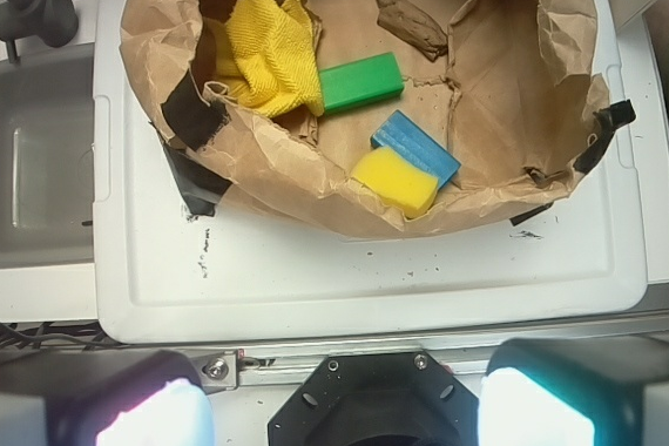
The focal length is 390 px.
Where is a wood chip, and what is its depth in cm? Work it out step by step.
Pixel: (410, 21)
Edge pixels: (376, 0), (447, 50)
Apparent size = sqrt((447 - 376)^2 + (50 - 0)^2) = 87 px
True size ≈ 6.7 cm
Distance from the camera = focal length * true size / apparent size = 390 * 6.7 / 87 = 30.0 cm
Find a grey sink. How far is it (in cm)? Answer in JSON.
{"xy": [33, 175], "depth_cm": 37.9}
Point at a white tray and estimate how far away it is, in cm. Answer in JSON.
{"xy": [360, 275], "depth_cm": 28.4}
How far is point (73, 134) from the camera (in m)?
0.378
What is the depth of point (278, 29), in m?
0.244
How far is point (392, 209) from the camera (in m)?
0.159
